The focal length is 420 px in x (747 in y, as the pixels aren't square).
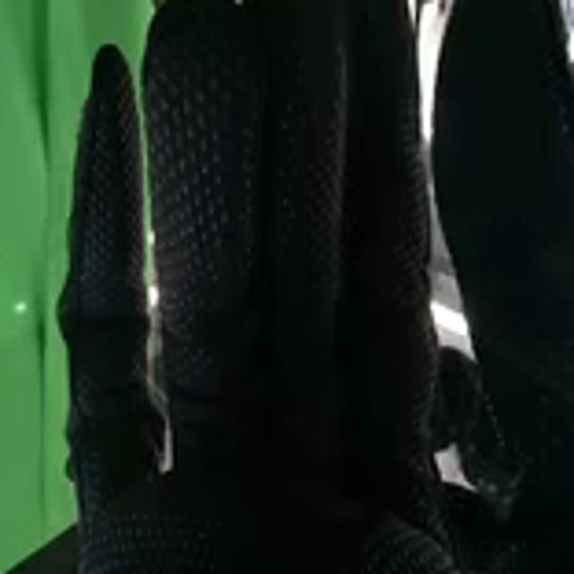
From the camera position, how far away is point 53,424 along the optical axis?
1.19 meters

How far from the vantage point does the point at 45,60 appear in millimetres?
1027

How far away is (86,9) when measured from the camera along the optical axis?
1092mm

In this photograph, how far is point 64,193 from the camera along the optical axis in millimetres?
1114

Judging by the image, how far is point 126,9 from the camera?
1.18 m

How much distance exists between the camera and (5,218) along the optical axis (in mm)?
1014

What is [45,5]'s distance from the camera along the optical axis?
39.77 inches

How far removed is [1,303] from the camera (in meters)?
1.04

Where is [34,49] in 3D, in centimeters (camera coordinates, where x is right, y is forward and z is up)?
(-64.9, 100.5, 34.4)

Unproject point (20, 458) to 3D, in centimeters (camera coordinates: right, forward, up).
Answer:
(-77.1, 113.6, -27.9)

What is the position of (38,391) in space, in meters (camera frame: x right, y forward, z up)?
(-0.723, 1.148, -0.172)

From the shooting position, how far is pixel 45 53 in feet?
3.36
